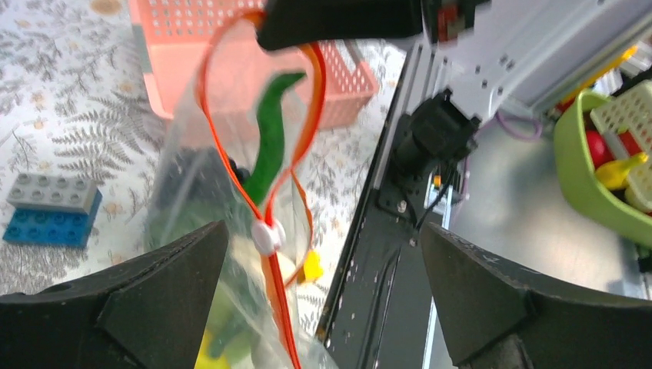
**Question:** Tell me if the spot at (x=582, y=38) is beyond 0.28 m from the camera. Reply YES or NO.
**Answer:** YES

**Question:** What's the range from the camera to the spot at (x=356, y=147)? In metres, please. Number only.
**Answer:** 0.518

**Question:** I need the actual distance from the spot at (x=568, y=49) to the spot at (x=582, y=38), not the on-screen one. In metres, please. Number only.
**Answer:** 0.026

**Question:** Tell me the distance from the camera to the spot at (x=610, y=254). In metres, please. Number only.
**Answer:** 0.574

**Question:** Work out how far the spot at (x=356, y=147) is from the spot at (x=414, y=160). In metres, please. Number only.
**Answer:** 0.092

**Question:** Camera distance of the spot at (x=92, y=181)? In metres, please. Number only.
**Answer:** 0.342

